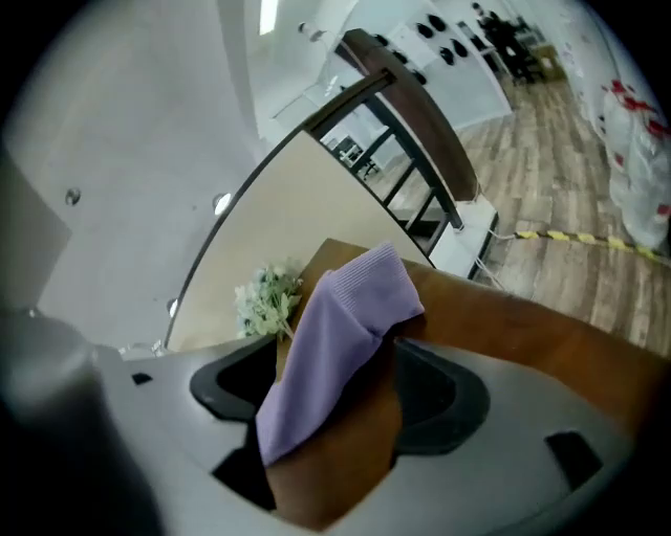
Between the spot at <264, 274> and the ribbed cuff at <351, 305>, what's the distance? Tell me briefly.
Looks like 27 cm.
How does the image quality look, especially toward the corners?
Slightly soft, with dark corners
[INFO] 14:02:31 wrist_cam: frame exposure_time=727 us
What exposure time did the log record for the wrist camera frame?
The log recorded an exposure time of 727 us.
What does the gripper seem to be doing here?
It seems to be handling a piece of purple knit fabric, though whether it is picking it up or placing it isn't clear.
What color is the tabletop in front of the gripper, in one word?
Brown
